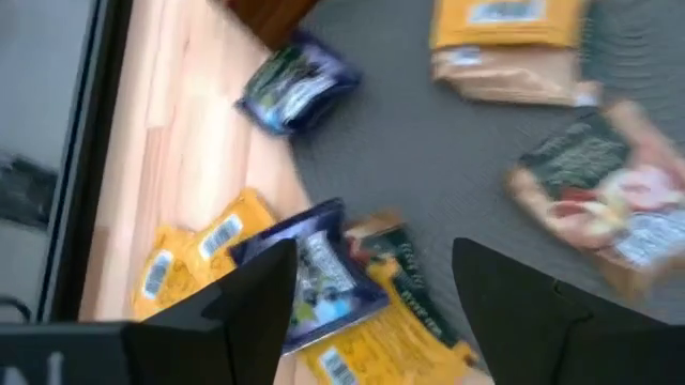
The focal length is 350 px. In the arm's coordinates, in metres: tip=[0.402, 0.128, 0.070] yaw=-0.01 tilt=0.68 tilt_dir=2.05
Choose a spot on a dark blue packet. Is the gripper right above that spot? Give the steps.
Dark blue packet: pixel (318, 280)
Where the gripper would land: (415, 265)
Error right in the picture ~ -0.046 m
Error up in the picture ~ -0.007 m
Picture right, in the arm's axes = (cos(yaw), sin(yaw)) = (cos(-0.01), sin(-0.01)) = (1.000, -0.010)
Picture up, in the arm's axes = (-sin(yaw), cos(yaw)) = (0.010, 1.000)
Move = error right * picture right + error up * picture up = -0.046 * (1.000, -0.010) + (-0.007) * (0.010, 1.000) = (-0.046, -0.007) m
New position = tip + move = (0.402, 0.128) + (-0.046, -0.007) = (0.356, 0.121) m
Length of the move = sqrt((-0.046)**2 + (-0.007)**2) = 0.047 m
Lined up (within 0.02 m)? 0.047 >= 0.02, so no
